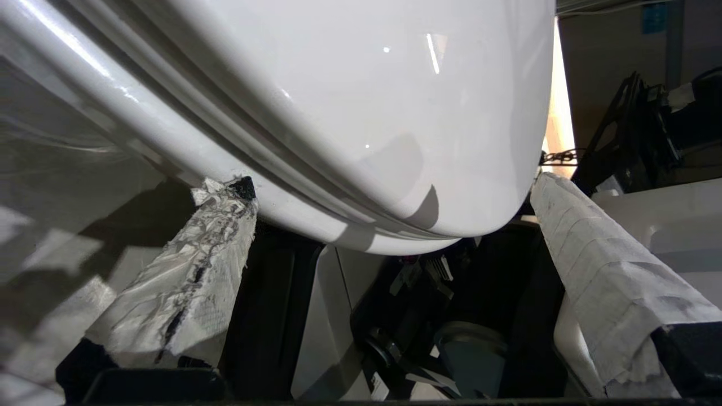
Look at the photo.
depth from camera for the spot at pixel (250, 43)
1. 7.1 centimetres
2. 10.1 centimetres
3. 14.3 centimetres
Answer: 2
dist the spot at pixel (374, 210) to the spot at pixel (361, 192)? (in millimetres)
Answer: 17 millimetres
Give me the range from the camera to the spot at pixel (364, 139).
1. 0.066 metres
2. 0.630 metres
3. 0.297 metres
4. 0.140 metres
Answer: 4
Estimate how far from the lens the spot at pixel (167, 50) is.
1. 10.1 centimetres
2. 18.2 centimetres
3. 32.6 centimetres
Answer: 1
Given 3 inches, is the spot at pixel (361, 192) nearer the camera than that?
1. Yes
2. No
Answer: 2
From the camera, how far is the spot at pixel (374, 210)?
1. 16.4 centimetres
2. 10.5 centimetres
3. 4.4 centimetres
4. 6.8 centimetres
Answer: 1
